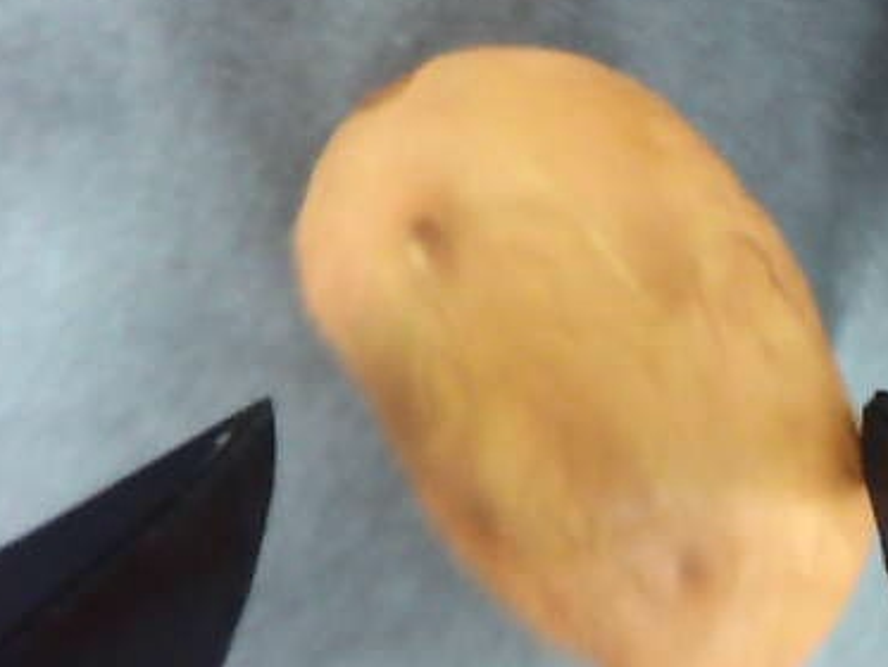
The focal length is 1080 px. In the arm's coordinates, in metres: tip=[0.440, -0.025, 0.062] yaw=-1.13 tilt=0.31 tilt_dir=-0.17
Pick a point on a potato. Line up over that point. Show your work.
Potato: pixel (572, 320)
Spot straight below the gripper: (572, 432)
Offset right in the picture ≈ -0.002 m
Offset up in the picture ≈ 0.015 m
Picture right, in the arm's axes = (cos(yaw), sin(yaw)) = (cos(-1.13), sin(-1.13)) = (0.427, -0.904)
Picture up, in the arm's axes = (-sin(yaw), cos(yaw)) = (0.904, 0.427)
Move = offset right * picture right + offset up * picture up = -0.002 * (0.427, -0.904) + 0.015 * (0.904, 0.427) = (0.013, 0.008) m
Goal = tip + move = (0.440, -0.025) + (0.013, 0.008) = (0.453, -0.017) m
Length of the move = sqrt(0.013^2 + 0.008^2) = 0.015 m
Lined up before moving (within 0.02 m)? 0.015 < 0.02, so yes
